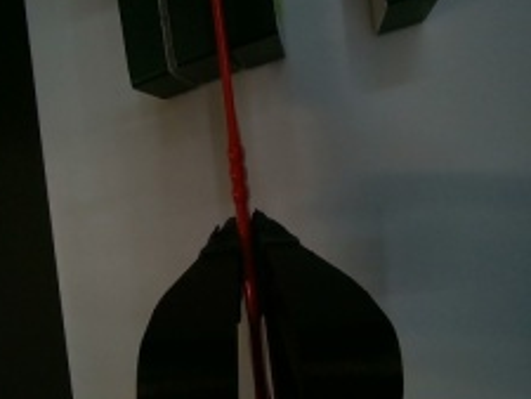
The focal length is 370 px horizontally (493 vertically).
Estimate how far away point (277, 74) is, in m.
0.186
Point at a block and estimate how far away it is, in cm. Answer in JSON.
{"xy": [152, 67], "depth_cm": 16.5}
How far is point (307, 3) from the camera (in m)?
0.180
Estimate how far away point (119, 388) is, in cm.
22.6
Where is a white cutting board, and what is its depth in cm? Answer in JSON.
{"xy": [400, 159], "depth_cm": 17.4}
